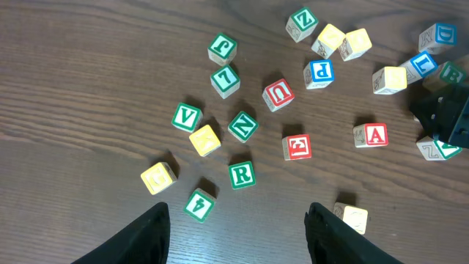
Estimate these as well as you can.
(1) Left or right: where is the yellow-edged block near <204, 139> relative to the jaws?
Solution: left
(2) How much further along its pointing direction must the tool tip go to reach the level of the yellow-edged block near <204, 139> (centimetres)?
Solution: 19.6
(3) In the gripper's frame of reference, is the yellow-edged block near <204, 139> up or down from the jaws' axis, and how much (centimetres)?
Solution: down 6.9
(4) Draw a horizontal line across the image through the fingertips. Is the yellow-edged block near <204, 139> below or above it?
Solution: above
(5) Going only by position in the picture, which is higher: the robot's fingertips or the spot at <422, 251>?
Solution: the robot's fingertips
